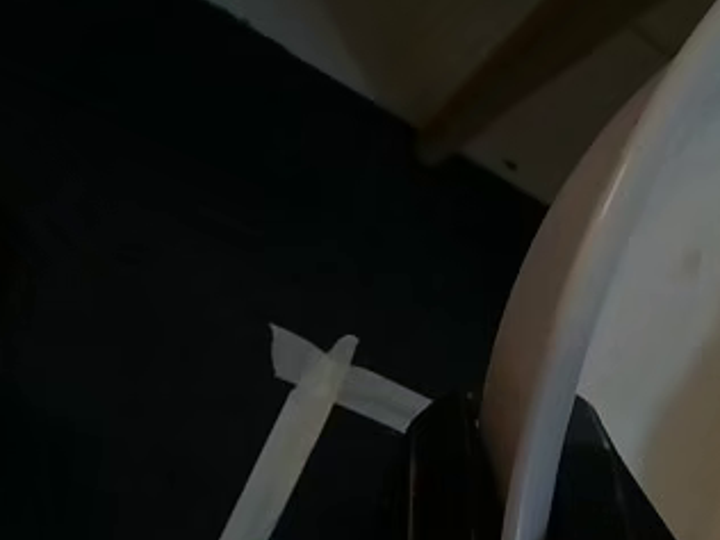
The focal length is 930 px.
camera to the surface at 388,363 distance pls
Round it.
Its depth is about 0.70 m.
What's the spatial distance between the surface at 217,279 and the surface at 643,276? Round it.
That's roughly 0.55 m.
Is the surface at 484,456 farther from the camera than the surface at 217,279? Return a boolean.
false
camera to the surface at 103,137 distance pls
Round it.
It's about 0.63 m away.
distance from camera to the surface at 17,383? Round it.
Depth: 0.61 m.
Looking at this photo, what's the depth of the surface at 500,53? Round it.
It's about 0.55 m away.
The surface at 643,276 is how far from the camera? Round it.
Looks like 0.12 m.
